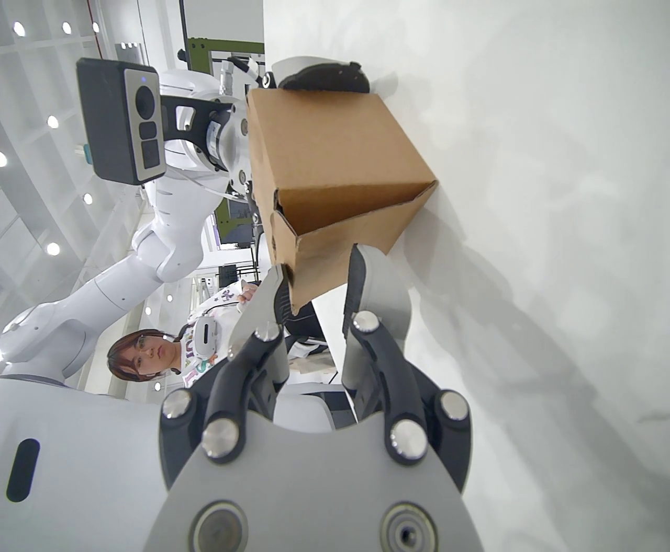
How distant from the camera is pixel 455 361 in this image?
5.00 inches

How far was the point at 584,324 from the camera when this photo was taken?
0.07 metres

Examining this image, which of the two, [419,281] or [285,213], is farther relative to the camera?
[419,281]

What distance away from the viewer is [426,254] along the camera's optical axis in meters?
0.14

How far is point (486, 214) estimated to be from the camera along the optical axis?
9.8 centimetres

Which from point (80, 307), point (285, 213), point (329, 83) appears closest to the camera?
point (285, 213)

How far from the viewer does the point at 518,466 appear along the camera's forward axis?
0.317ft

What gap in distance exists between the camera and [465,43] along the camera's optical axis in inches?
3.68

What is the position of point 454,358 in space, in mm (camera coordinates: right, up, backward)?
(63, -51, -127)

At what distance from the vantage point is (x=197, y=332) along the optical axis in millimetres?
877

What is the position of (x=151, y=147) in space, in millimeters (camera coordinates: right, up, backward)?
(-125, 78, -164)

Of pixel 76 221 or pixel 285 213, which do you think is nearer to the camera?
pixel 285 213

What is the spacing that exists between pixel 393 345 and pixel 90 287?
59.1 cm

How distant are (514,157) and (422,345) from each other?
0.367ft

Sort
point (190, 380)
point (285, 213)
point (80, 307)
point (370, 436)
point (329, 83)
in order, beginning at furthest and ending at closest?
point (190, 380) > point (80, 307) > point (329, 83) > point (285, 213) > point (370, 436)

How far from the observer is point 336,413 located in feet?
1.83

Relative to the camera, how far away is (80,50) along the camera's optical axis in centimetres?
389.1

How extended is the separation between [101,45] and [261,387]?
728.1 cm

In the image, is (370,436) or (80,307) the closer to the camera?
(370,436)

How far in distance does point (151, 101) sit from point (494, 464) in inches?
11.13

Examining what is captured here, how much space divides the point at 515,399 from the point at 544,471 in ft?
0.09

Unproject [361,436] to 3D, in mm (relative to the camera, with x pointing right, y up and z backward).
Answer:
(7, -45, -62)

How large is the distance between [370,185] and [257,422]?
99mm
